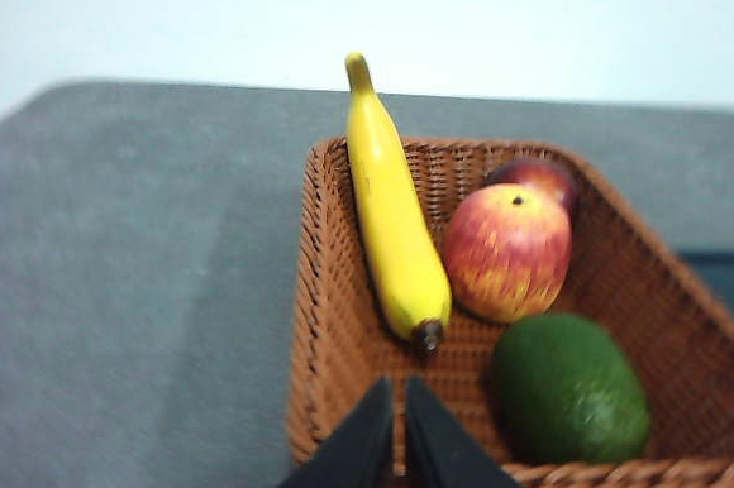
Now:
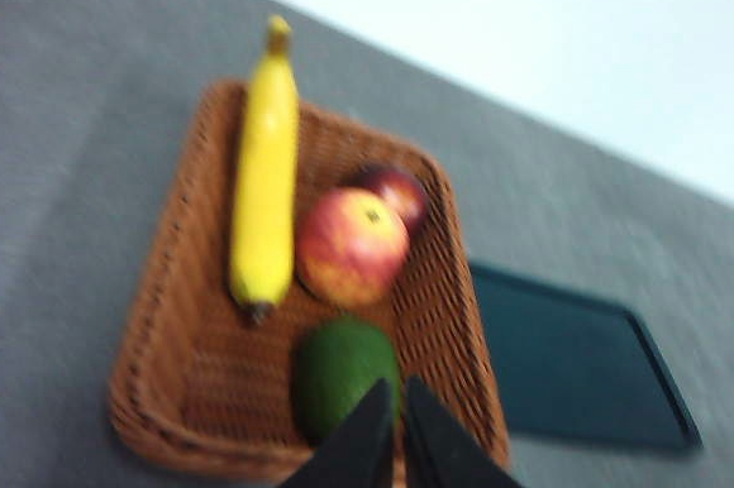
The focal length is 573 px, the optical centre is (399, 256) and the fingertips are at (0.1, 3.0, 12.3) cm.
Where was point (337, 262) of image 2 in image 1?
[497, 261]
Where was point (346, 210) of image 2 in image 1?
[487, 204]
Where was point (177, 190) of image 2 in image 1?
[307, 233]
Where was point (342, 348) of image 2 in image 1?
[543, 339]
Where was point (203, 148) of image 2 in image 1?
[319, 195]
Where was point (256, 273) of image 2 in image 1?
[412, 294]
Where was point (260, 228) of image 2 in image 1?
[402, 251]
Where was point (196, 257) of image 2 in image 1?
[344, 298]
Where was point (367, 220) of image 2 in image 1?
[515, 206]
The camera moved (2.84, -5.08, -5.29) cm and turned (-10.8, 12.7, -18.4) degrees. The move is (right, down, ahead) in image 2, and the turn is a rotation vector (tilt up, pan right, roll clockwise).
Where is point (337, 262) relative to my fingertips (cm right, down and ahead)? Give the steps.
In image 1: (497, 261)
Lens distortion: small
Without the rotation = (497, 261) rotated by (10.8, -12.7, 18.4) degrees = (382, 165)
Parallax in y = 165 - 262 = -97 px
Pixels from centre = 165 - 256 = -91 px
Depth = (focal length * move down - pixels from centre * move ahead) / parallax = (573 * (-5.08) - (-91) * (-5.29)) / (-97) = (-2910.84 - 481.39) / (-97) = -3392.23 / (-97) = 35.0 cm
Right of the camera = (x - centre x) * depth / focal length = (337 - 399) * 35.0 / 573 = -3.8 cm
Down from the camera = (y - centre y) * depth / focal length = (262 - 256) * 35.0 / 573 = 0.4 cm
From the fingertips = (right, down, depth) - fingertips = (-3.8, 0.4, 35.0) - (0.1, 3.0, 12.3) = (-3.9, -2.6, 22.7) cm
If I closed now, would that point be between the fingertips? no
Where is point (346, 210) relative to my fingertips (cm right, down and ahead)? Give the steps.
In image 1: (487, 204)
Lens distortion: small
Without the rotation = (487, 204) rotated by (10.8, -12.7, 18.4) degrees = (392, 106)
Parallax in y = 106 - 210 = -104 px
Pixels from centre = 106 - 256 = -150 px
Depth = (focal length * move down - pixels from centre * move ahead) / parallax = (573 * (-5.08) - (-150) * (-5.29)) / (-104) = (-2910.84 - 793.5) / (-104) = -3704.34 / (-104) = 35.6 cm
Right of the camera = (x - centre x) * depth / focal length = (346 - 399) * 35.6 / 573 = -3.3 cm
Down from the camera = (y - centre y) * depth / focal length = (210 - 256) * 35.6 / 573 = -2.9 cm
From the fingertips = (right, down, depth) - fingertips = (-3.3, -2.9, 35.6) - (0.1, 3.0, 12.3) = (-3.4, -5.9, 23.3) cm
If I closed now, would that point be between the fingertips? no
